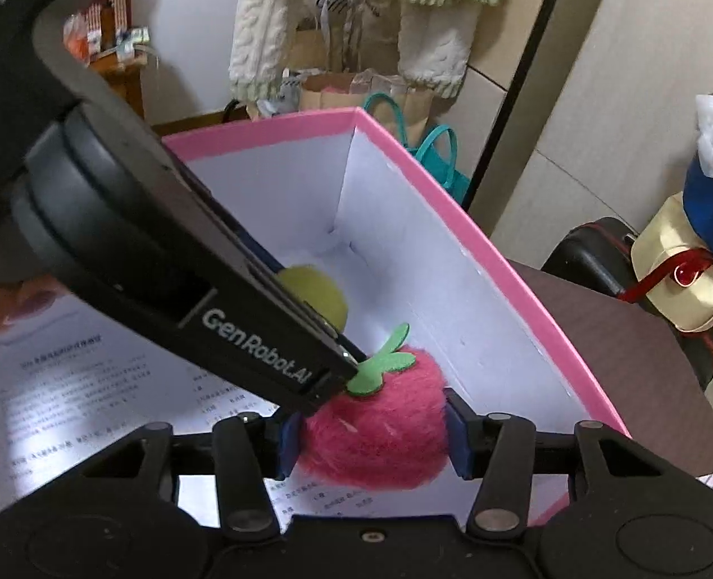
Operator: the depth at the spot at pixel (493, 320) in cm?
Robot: 16.8
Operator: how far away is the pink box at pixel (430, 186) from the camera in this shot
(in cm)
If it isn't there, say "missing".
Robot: 18.3
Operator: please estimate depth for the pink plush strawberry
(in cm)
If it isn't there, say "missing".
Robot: 11.7
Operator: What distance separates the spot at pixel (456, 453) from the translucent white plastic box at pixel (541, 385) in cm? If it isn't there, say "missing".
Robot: missing
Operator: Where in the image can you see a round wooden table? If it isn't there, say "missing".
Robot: missing
